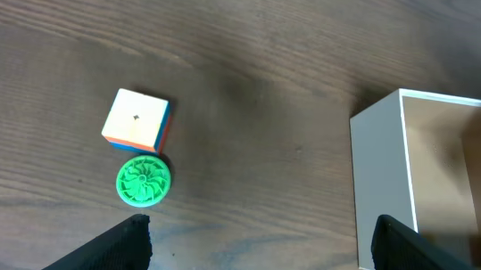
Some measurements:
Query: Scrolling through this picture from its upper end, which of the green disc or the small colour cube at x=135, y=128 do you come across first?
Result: the small colour cube
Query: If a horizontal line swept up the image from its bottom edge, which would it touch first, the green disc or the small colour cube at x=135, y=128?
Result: the green disc
